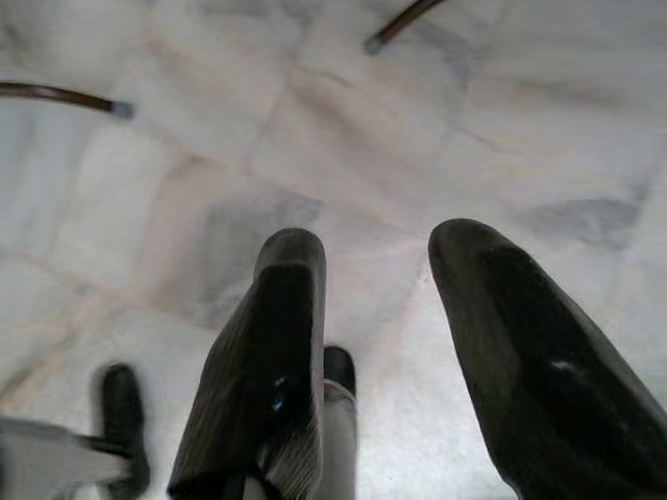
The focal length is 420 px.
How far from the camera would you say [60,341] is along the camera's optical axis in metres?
0.654

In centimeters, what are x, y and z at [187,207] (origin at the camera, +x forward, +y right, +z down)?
(68.1, -24.0, -6.4)

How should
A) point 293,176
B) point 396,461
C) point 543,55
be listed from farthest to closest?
point 543,55 > point 293,176 > point 396,461

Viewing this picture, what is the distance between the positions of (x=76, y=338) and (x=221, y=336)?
710mm

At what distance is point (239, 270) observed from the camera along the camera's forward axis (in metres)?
0.660

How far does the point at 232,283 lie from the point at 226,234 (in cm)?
7.9

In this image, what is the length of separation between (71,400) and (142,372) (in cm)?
11.6

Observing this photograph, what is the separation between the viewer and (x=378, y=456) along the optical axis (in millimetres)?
604

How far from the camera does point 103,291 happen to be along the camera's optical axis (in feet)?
2.173

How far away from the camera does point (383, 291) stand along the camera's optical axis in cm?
64.2

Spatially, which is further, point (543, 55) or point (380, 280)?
point (543, 55)

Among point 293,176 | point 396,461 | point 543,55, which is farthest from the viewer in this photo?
point 543,55

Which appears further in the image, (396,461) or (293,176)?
(293,176)

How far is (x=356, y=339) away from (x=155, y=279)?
12.91 inches

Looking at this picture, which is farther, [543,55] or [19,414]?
[543,55]

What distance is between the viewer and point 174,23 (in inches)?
31.70

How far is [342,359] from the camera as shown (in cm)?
61.3

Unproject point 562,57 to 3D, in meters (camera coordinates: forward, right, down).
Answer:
(0.774, 0.418, -0.350)

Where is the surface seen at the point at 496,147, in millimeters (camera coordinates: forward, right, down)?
(675, 259, -161)

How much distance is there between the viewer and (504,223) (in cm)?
65.1

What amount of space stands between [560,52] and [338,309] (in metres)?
0.629

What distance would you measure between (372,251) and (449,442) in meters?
0.296

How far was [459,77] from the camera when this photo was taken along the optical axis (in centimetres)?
69.7
